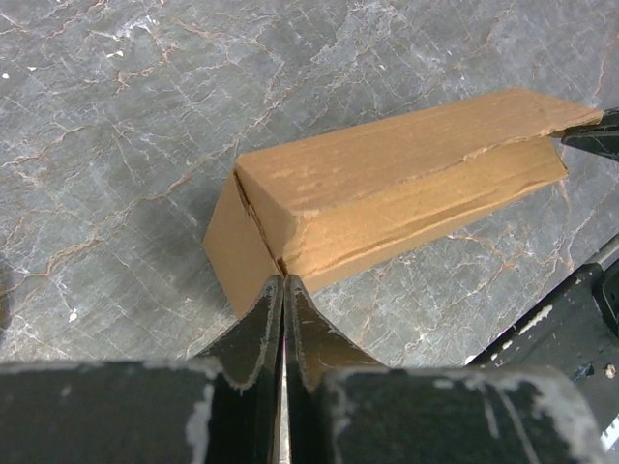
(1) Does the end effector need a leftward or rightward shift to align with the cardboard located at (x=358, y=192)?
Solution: Right
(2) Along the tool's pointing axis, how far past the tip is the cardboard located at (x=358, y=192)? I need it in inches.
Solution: 1.1 inches
